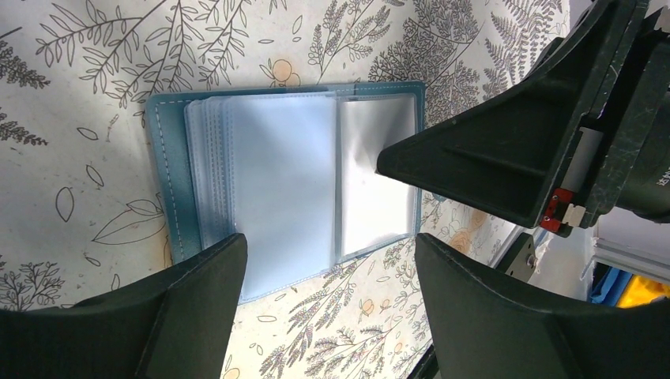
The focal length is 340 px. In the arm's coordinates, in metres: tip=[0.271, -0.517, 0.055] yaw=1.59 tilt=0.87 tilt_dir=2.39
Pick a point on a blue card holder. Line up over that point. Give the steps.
Blue card holder: pixel (266, 151)
Spot straight below the gripper: (292, 215)
Error right in the picture ~ -0.014 m
Error up in the picture ~ 0.034 m
Picture right, in the arm's axes = (cos(yaw), sin(yaw)) = (cos(1.59), sin(1.59)) = (-0.019, 1.000)
Picture up, in the arm's axes = (-sin(yaw), cos(yaw)) = (-1.000, -0.019)
Move = error right * picture right + error up * picture up = -0.014 * (-0.019, 1.000) + 0.034 * (-1.000, -0.019) = (-0.034, -0.015) m
Target = tip + move = (0.271, -0.517) + (-0.034, -0.015) = (0.237, -0.532) m
Distance to move = sqrt((-0.034)**2 + (-0.015)**2) = 0.037 m
Lined up before moving (within 0.02 m)? 0.037 >= 0.02, so no
